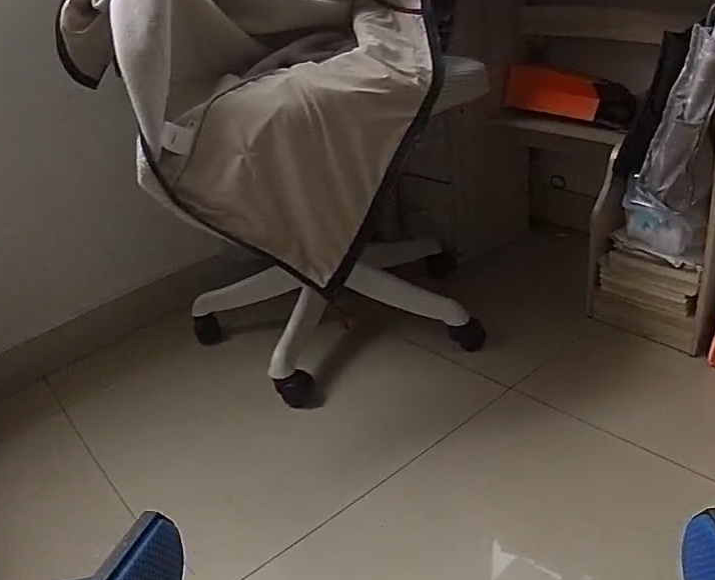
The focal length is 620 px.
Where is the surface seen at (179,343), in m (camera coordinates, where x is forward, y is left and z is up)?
(1.240, 0.368, -0.104)

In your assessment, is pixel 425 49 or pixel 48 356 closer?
pixel 425 49

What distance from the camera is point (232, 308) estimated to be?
122.0cm

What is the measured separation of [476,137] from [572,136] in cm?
22.7

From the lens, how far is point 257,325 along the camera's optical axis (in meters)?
1.263

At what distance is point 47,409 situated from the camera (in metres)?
1.085

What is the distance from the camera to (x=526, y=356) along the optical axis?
105.2 cm

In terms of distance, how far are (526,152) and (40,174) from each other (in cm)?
111.2

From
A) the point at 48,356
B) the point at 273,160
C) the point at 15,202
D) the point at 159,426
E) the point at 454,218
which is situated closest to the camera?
the point at 273,160

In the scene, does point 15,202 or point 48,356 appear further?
point 48,356

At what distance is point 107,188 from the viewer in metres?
1.211

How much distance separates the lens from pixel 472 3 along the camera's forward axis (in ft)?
3.962

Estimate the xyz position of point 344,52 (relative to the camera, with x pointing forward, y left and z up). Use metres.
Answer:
(0.870, 0.025, 0.352)

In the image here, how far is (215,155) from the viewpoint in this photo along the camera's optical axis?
30.01 inches

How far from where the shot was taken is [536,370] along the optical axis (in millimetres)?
1007

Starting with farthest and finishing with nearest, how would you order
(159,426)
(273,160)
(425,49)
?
(159,426) > (425,49) > (273,160)

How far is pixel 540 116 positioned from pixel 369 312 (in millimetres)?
574

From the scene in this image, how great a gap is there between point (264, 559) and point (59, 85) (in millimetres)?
951

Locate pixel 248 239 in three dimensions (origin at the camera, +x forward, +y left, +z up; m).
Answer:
(0.787, 0.140, 0.066)

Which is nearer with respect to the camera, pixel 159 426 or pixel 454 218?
pixel 159 426

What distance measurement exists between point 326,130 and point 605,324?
672 millimetres

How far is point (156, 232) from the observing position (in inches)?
51.60

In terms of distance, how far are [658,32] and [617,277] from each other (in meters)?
0.514
